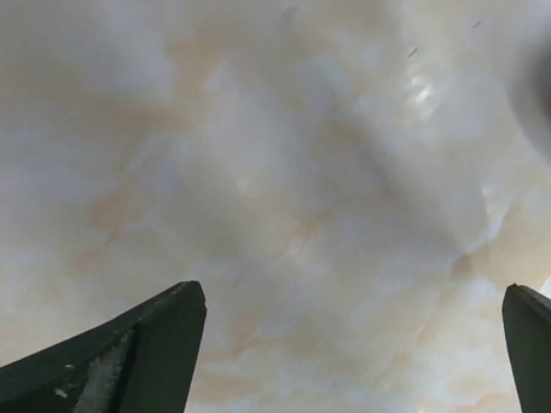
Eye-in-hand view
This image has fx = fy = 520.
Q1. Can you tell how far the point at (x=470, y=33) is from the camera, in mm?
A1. 129 millimeters.

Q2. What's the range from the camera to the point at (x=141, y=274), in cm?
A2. 17.0 centimeters.

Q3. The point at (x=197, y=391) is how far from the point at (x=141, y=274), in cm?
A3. 5.2 centimeters.

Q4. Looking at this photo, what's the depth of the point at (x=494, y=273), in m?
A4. 0.157 meters.

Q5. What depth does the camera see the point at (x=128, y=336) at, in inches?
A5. 4.2 inches.

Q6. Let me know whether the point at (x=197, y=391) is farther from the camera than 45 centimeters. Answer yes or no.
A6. No.

